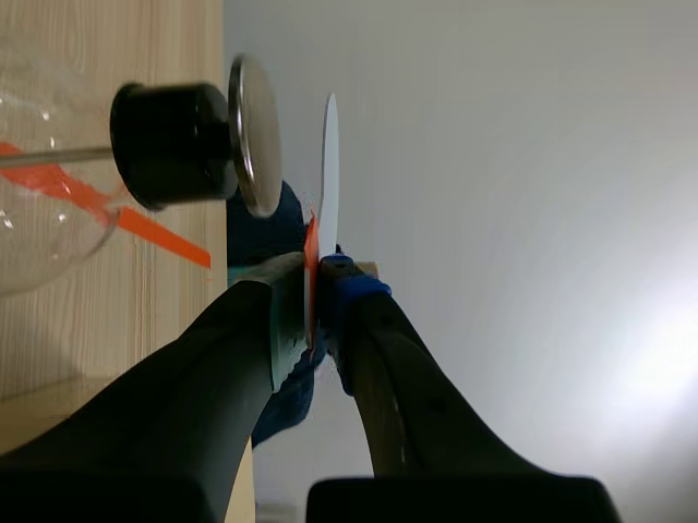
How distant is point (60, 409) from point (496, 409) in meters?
1.594

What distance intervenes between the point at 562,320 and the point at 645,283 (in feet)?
0.832

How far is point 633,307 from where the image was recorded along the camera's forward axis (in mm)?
1293

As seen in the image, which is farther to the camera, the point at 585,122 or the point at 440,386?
the point at 585,122

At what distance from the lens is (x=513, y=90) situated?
3.143ft

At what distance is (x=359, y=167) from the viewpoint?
1.054m

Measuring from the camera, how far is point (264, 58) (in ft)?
3.015

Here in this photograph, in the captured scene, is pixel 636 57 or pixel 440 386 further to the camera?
pixel 636 57

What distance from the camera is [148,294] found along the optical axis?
14.18 inches

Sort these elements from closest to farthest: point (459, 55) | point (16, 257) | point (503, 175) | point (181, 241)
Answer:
1. point (16, 257)
2. point (181, 241)
3. point (459, 55)
4. point (503, 175)

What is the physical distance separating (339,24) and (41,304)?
33.06 inches

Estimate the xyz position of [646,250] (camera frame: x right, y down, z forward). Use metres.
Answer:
(0.811, -0.025, 1.178)

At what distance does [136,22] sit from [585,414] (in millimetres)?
1791

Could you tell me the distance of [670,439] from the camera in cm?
167.8

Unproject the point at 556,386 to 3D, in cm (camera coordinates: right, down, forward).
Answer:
(70.7, 44.9, 149.1)

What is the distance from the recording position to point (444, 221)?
1.138m

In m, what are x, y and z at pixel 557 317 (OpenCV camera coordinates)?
(0.625, 0.182, 1.314)

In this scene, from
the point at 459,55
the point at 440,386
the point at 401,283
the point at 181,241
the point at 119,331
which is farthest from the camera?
the point at 401,283

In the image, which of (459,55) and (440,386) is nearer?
(440,386)

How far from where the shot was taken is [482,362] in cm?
142.1

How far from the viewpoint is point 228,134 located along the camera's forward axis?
5.03 inches

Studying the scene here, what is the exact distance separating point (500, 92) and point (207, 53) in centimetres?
66.7

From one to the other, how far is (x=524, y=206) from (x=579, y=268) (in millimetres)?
280
